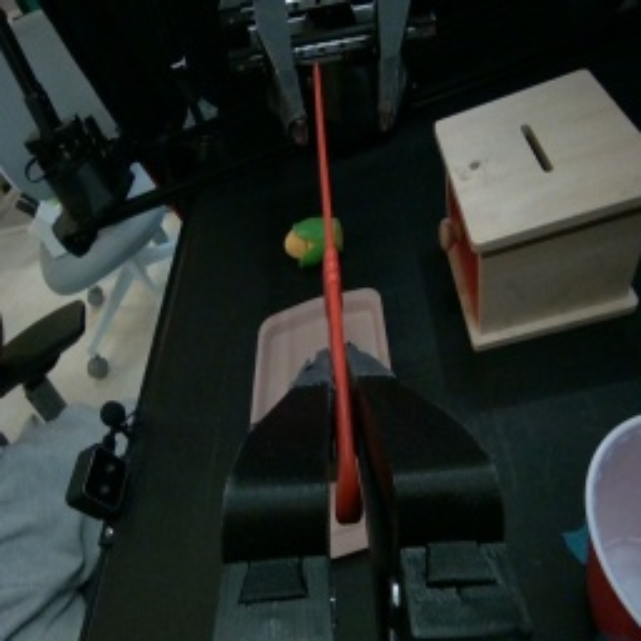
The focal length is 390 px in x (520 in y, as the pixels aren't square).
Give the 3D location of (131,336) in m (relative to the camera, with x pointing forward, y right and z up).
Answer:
(1.338, -0.644, -0.039)

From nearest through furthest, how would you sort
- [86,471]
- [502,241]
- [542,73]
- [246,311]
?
1. [502,241]
2. [86,471]
3. [246,311]
4. [542,73]

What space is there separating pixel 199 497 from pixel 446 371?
232 millimetres

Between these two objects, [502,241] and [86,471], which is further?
[86,471]

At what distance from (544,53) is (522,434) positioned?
47.1 centimetres

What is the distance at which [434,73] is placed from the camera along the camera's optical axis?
1.973 ft

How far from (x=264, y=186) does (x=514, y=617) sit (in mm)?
604

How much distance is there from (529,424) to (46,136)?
0.641m

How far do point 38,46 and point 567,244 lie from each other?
0.870m

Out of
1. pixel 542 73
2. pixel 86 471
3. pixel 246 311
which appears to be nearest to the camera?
pixel 86 471

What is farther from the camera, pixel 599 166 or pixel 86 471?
pixel 86 471

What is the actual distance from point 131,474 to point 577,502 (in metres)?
0.379

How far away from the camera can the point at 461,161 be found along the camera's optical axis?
13.12 inches

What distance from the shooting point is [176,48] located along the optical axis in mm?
631

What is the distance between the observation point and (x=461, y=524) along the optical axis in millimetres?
72

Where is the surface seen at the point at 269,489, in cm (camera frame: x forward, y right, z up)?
(7.4, -1.0, -2.4)

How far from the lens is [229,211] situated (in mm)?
614

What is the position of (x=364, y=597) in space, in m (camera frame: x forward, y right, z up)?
(0.263, 0.030, -0.139)

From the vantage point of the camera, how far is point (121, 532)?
0.353m

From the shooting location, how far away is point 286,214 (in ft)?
1.823

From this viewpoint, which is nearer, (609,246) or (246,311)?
(609,246)

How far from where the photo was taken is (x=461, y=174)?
32.4cm

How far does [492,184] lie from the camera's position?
30.7cm
